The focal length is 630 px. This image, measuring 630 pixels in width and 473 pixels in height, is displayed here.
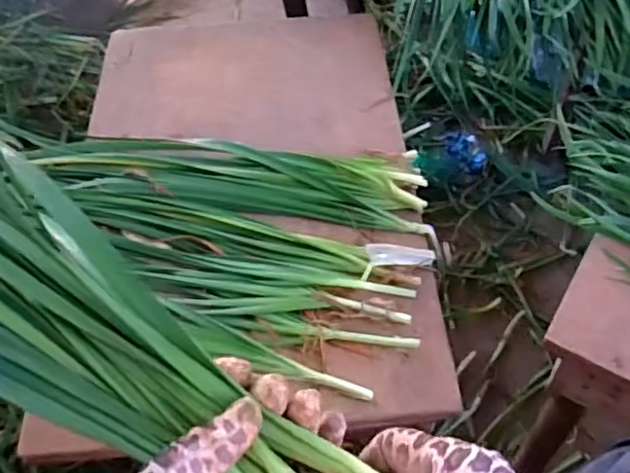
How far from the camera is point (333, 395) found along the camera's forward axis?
51.6 cm

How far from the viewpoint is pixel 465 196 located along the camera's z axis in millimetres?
1062

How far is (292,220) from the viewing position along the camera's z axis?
0.616 m

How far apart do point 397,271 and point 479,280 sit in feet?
1.471

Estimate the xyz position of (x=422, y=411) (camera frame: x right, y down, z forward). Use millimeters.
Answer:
(88, 140, 506)

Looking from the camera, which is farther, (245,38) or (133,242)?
(245,38)

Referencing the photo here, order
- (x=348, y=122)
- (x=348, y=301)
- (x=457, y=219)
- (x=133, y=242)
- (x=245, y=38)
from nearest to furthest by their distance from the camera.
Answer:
(x=348, y=301)
(x=133, y=242)
(x=348, y=122)
(x=245, y=38)
(x=457, y=219)

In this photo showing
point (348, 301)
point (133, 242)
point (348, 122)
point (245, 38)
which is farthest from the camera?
point (245, 38)

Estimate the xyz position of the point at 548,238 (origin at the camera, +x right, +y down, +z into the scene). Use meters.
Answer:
(0.386, 0.002, 1.005)

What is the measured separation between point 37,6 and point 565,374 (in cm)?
117.5

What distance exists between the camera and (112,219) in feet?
2.020

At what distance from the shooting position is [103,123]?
2.327ft

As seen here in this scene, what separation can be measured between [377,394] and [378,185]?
0.200 metres

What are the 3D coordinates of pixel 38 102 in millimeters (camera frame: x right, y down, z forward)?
(-437, -216, 1034)

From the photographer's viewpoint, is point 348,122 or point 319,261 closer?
point 319,261

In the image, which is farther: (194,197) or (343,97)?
(343,97)

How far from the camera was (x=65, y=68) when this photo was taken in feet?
3.458

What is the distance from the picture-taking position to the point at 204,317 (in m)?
0.545

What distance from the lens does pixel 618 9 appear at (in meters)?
0.682

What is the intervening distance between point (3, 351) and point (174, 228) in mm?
285

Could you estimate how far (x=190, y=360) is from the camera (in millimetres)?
308

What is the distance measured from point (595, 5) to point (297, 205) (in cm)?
42.0

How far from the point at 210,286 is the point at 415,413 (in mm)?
210
